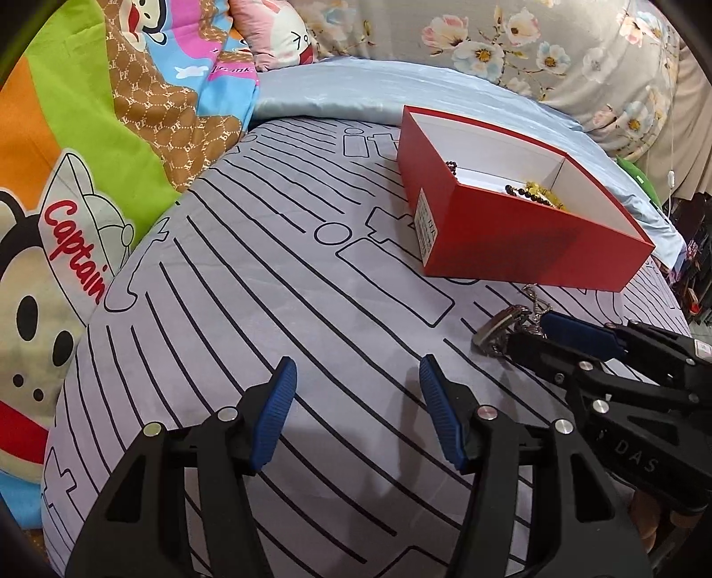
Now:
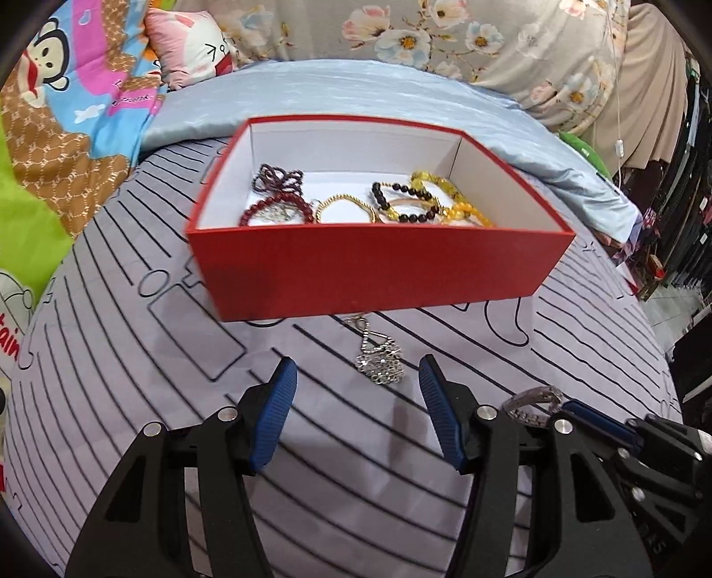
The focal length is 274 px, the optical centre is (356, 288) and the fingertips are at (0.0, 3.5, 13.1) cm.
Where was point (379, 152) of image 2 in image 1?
[499, 159]
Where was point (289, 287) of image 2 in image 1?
[486, 252]
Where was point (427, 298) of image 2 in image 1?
[564, 279]
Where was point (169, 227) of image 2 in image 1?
[329, 187]
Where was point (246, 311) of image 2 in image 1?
[452, 268]
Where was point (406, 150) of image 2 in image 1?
[519, 160]
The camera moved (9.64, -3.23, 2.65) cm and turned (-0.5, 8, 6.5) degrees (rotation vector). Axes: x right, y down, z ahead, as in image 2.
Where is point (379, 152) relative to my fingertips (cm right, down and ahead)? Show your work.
Match in image 1: (499, 159)
Lens distortion: too large to triangulate
Depth: about 26.0 cm
Right of the camera: about 2.4 cm
Down from the camera: about -14.2 cm
From the fingertips = (right, down, depth) - fingertips = (2.4, -14.2, 26.0) - (0.0, 3.5, 13.1) = (2.4, -17.7, 12.9) cm
If I closed now, would that point be between the fingertips? no
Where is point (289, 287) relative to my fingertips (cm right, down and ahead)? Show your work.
Match in image 1: (486, 252)
Lens distortion: too large to triangulate
Depth: about 13.3 cm
Right of the camera = (x - centre x) * depth / focal length = (289 - 356) * 13.3 / 274 = -3.3 cm
Down from the camera = (y - centre y) * depth / focal length = (287 - 288) * 13.3 / 274 = 0.0 cm
From the fingertips = (right, down, depth) - fingertips = (-3.3, 0.0, 13.3) - (0.0, 3.5, 13.1) = (-3.3, -3.5, 0.2) cm
If I closed now, would that point be between the fingertips? no
